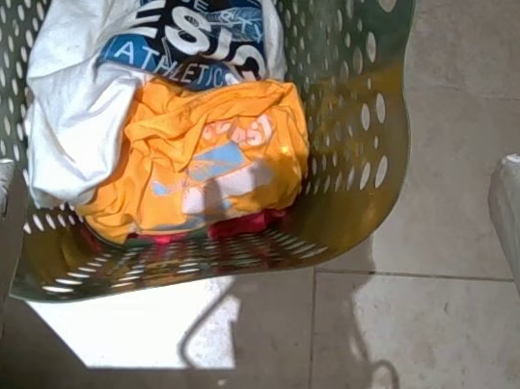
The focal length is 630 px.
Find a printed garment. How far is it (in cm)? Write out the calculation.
Position in the image: (211, 167)
Endpoints: (178, 85), (201, 227)
Apparent size = √((201 - 178)² + (227 - 85)²) = 144 px
True size ≈ 12.1 cm
Distance from the camera = focal length × true size / apparent size = 630 × 12.1 / 144 = 52.9 cm
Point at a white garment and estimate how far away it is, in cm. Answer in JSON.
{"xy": [169, 17], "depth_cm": 48.7}
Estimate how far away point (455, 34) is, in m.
0.664
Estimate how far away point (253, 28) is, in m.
0.528
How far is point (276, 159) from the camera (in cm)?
52.5
